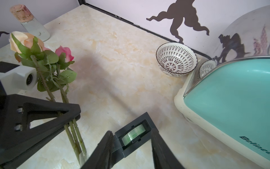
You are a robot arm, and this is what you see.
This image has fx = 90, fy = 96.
gripper to the bouquets seen at <48, 62> move?? left right up down fwd back
Left: 18.0 cm, then up: 3.0 cm, then forward: 13.3 cm.
how far left-right is the tape seen at <134, 134> relative to the hand
Right: 0.5 cm.
Along the gripper's pointing direction, would the tape seen at <134, 134> lie beyond a 10 cm advance?
No.
